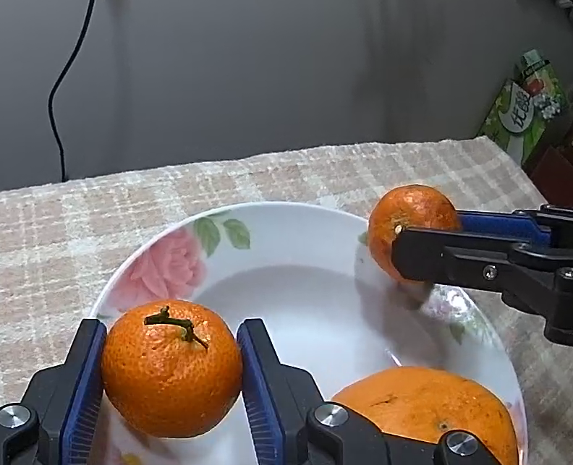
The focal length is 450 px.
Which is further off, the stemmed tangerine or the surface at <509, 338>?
The surface at <509, 338>

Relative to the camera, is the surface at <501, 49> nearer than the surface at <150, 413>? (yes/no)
No

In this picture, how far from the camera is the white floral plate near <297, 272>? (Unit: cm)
Approx. 19.6 cm

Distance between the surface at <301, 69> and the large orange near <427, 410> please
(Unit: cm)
Approx. 43.4 cm

